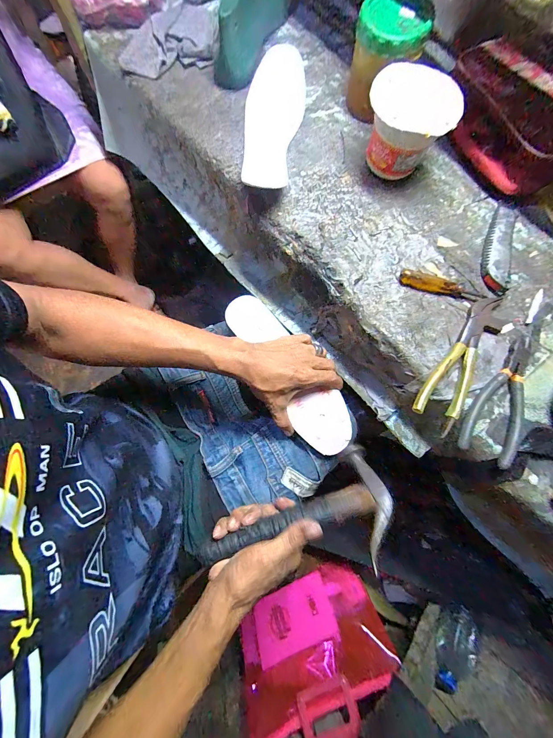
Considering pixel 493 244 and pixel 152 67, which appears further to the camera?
pixel 152 67

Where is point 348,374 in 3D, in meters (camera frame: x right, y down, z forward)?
(0.118, 0.009, 0.457)

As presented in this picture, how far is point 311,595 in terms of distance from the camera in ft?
2.602

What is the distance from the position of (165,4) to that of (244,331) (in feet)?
1.744

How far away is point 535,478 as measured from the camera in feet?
1.107

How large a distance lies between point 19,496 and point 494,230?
588 millimetres

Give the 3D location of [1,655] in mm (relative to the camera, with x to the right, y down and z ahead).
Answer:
(-143, 149, 146)

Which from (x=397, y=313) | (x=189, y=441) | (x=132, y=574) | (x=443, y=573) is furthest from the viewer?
(x=443, y=573)

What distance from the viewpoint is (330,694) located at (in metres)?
0.670

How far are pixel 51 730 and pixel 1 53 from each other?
35.22 inches

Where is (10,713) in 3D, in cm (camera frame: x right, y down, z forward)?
(-13.6, 17.5, 14.3)

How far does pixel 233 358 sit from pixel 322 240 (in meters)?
0.209

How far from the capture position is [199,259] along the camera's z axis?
3.161 feet

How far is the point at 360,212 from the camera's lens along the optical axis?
0.406 metres

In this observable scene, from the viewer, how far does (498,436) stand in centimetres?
34.7

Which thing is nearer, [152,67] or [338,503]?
[338,503]

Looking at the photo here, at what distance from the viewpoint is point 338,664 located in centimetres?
69.9

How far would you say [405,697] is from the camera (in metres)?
0.583

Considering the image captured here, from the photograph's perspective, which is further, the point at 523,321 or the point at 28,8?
the point at 28,8

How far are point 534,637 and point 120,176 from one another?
135.1 cm

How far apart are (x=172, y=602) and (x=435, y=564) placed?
0.685 m

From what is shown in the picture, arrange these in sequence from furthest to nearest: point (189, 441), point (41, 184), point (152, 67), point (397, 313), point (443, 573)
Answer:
point (443, 573), point (41, 184), point (152, 67), point (189, 441), point (397, 313)

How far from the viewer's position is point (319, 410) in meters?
0.422
